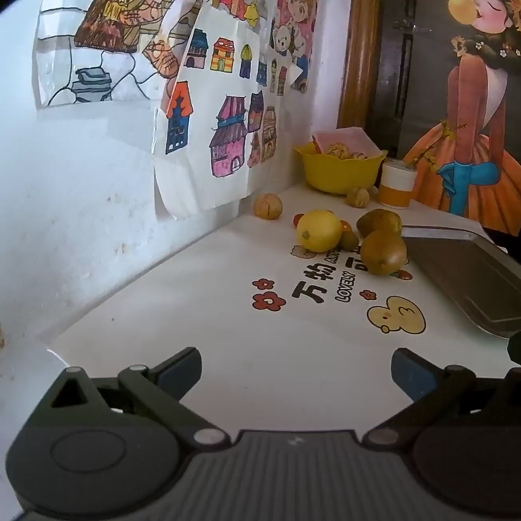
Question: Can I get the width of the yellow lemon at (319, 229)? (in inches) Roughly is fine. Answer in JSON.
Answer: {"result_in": 2}

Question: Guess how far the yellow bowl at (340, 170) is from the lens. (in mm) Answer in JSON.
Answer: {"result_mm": 587}

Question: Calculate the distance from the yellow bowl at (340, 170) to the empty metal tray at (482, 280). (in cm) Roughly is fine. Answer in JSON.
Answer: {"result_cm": 36}

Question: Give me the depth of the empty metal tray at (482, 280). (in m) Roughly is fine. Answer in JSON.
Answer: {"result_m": 0.36}

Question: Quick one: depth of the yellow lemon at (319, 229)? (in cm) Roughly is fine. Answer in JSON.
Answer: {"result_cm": 35}

